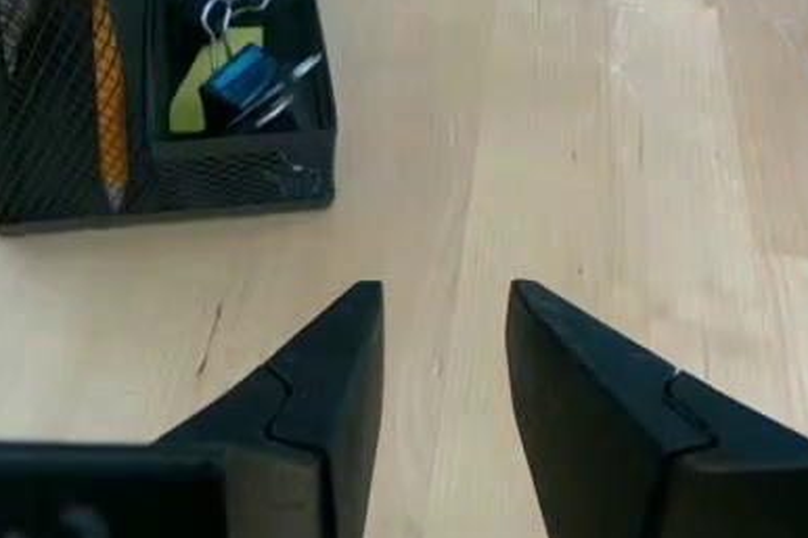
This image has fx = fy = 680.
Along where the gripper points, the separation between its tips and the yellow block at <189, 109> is 0.107 m.
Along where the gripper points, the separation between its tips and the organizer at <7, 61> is 0.060 m.
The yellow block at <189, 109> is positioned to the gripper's left.
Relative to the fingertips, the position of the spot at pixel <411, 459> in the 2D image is lower.
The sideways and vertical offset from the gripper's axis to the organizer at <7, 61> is 0.093 m left and 0.031 m up.
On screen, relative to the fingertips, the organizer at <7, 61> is higher.
